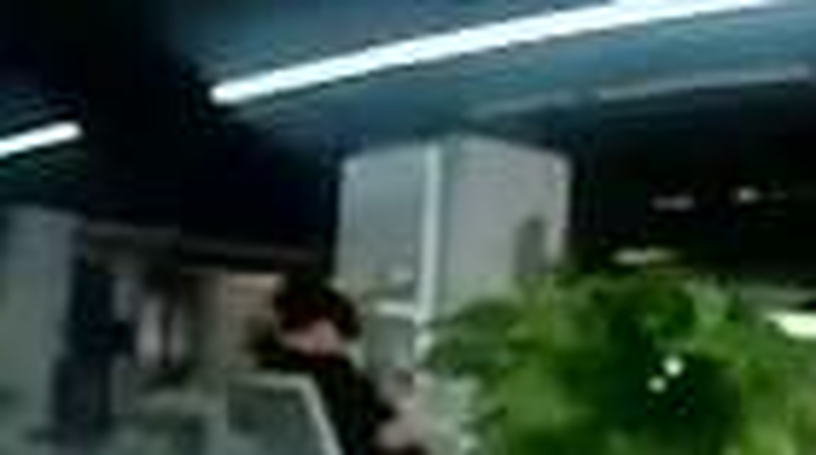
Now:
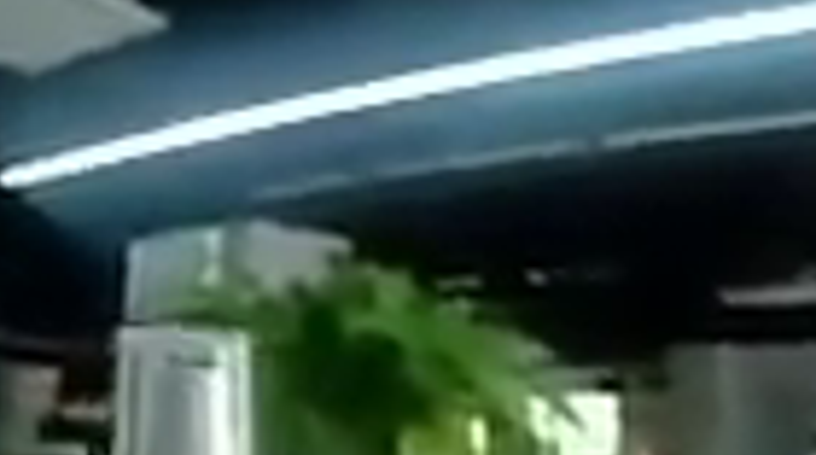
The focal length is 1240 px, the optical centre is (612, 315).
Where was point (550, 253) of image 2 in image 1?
[764, 172]
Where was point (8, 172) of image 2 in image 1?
[221, 87]
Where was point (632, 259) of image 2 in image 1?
out of view
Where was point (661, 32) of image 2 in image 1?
out of view
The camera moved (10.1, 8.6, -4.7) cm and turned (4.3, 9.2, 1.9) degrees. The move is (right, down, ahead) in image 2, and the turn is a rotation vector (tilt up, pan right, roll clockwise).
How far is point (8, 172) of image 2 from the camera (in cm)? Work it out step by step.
Same point in image 1: (221, 87)
Lens distortion: too large to triangulate
Estimated depth ≈ 520.6 cm
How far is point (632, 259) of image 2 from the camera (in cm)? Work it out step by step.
Same point in image 1: out of view, so can't triangulate
Estimated depth ≈ 572.3 cm
